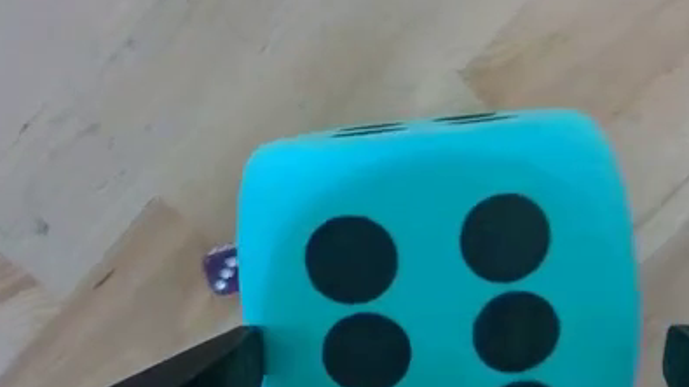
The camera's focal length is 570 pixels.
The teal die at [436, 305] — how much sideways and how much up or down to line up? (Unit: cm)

left by 0.6 cm; up by 0.6 cm

